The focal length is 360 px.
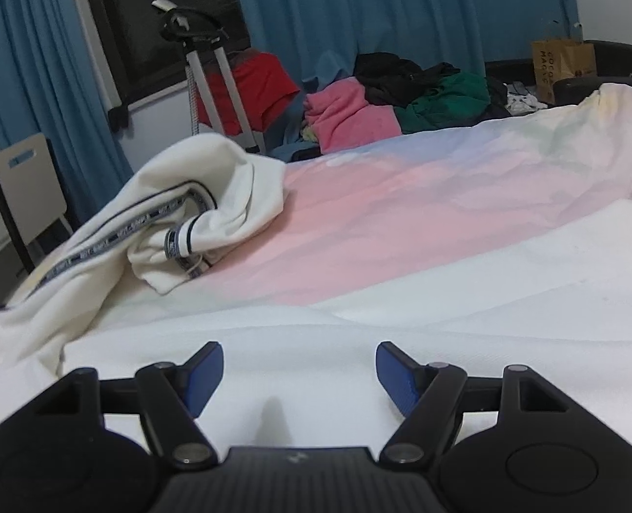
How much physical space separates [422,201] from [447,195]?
0.031 metres

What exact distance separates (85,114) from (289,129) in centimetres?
110.9

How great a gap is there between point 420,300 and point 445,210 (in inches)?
5.76

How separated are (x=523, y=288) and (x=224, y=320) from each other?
247 mm

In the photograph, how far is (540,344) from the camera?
18.2cm

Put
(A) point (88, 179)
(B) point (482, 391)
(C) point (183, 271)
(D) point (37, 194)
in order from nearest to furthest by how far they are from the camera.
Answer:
(B) point (482, 391) < (C) point (183, 271) < (D) point (37, 194) < (A) point (88, 179)

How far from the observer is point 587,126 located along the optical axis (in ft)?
1.509

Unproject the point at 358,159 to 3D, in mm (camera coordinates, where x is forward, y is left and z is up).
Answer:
(531, -64, 145)

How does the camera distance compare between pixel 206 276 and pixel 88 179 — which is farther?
pixel 88 179

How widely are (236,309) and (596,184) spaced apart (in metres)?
0.446

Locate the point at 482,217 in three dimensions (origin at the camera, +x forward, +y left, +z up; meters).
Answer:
(0.351, -0.174, 0.041)

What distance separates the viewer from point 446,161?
46.9 centimetres

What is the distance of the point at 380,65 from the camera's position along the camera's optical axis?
54.54 inches

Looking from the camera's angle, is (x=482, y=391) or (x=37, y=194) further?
(x=37, y=194)

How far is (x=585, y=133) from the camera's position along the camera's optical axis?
0.445 m

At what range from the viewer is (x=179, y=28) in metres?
0.903

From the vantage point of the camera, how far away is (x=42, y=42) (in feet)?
4.209

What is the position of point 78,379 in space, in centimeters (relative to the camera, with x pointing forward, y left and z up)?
(7.2, 5.9, -3.0)

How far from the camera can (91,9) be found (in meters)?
1.391

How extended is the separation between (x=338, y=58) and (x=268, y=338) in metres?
1.561

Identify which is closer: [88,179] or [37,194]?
[37,194]

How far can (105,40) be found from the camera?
4.952ft

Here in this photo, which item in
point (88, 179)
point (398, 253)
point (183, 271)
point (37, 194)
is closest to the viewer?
point (398, 253)
